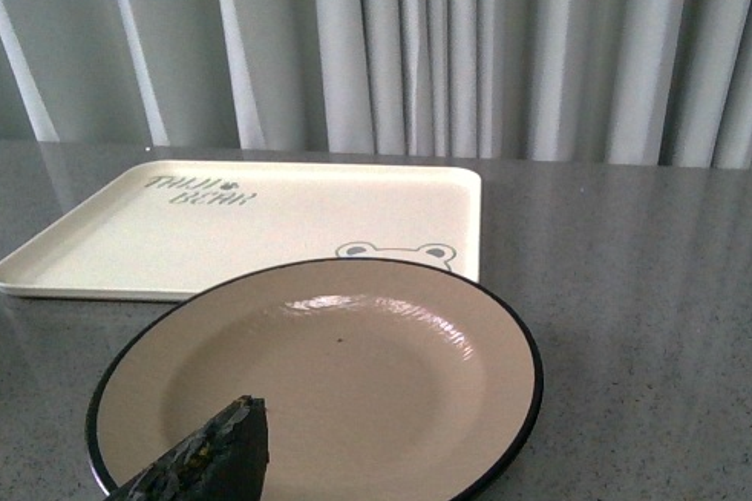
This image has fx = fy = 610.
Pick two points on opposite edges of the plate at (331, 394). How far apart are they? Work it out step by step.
Real span: about 20.9 cm
Opposite edges: (89, 454), (540, 364)
Span in the image = sqrt((540 - 89)^2 + (454 - 364)^2) = 460 px
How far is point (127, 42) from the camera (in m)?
0.697
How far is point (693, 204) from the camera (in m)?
0.618
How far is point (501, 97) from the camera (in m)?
0.672
